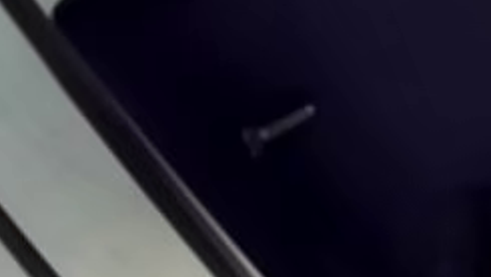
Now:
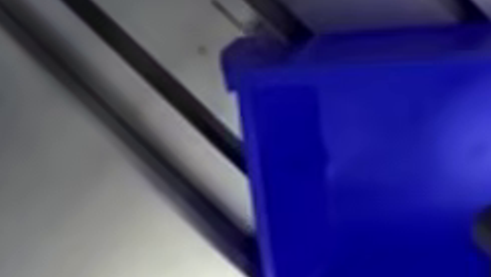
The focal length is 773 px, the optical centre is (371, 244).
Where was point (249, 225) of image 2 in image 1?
out of view
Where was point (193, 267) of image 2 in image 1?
out of view
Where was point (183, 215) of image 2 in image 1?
out of view
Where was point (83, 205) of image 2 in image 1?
out of view
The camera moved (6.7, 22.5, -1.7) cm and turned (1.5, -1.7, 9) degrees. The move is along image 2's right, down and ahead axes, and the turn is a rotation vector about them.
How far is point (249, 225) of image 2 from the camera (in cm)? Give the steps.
Same point in image 1: out of view, so can't triangulate
Depth by eye ≈ 31.0 cm
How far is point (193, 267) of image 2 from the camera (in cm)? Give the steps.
Same point in image 1: out of view, so can't triangulate
Depth by eye ≈ 30.6 cm
